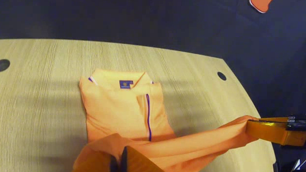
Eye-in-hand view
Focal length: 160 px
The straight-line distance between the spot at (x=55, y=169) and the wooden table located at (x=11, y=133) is 5.1 inches.
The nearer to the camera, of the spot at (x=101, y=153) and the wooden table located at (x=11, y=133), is the spot at (x=101, y=153).
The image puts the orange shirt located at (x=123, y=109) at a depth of 14.6 inches.
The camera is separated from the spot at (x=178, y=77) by 21.2 inches.
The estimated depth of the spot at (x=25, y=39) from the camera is 15.5 inches.
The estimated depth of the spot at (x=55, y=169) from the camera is 8.3 inches.
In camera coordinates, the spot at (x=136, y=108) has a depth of 14.9 inches.
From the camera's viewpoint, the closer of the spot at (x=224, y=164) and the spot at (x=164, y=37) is the spot at (x=224, y=164).
